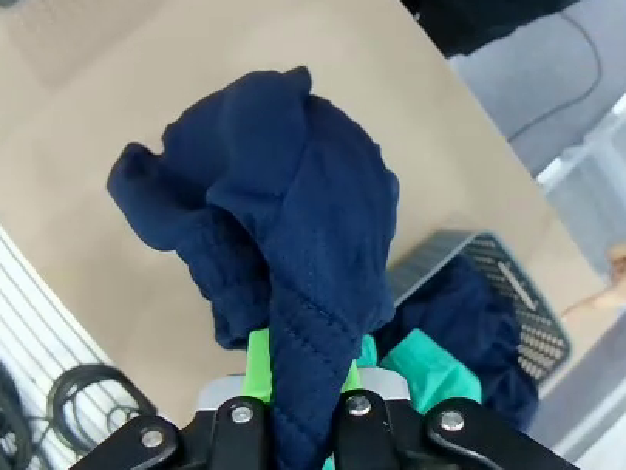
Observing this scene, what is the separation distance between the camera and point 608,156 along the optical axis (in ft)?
5.308

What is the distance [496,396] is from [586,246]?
53.26 inches

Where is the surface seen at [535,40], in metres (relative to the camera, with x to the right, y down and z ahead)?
(0.727, -0.628, 1.664)

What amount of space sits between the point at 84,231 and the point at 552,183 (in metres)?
1.373

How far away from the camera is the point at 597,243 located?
1.758 m

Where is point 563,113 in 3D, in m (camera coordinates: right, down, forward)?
(0.827, -0.394, 1.704)

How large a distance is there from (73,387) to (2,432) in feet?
0.526

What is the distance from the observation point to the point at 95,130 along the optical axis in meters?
0.666

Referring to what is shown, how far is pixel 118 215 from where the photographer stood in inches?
26.79

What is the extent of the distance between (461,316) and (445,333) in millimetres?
25

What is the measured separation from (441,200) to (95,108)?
467mm

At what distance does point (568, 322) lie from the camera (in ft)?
2.592

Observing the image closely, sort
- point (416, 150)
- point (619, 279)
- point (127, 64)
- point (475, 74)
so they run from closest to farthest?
point (619, 279)
point (127, 64)
point (416, 150)
point (475, 74)

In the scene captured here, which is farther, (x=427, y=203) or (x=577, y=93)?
(x=577, y=93)

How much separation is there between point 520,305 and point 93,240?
0.563 metres

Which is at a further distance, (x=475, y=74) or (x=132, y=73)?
(x=475, y=74)

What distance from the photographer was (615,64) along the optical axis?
171.5 centimetres

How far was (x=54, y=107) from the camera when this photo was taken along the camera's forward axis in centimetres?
65.5

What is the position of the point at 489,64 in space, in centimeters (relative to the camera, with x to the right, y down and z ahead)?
(55.2, -53.2, 165.0)

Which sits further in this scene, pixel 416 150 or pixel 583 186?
pixel 583 186

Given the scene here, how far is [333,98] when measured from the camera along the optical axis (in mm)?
703

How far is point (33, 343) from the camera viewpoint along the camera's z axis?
823 millimetres

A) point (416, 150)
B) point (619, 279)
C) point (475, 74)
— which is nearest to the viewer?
point (619, 279)
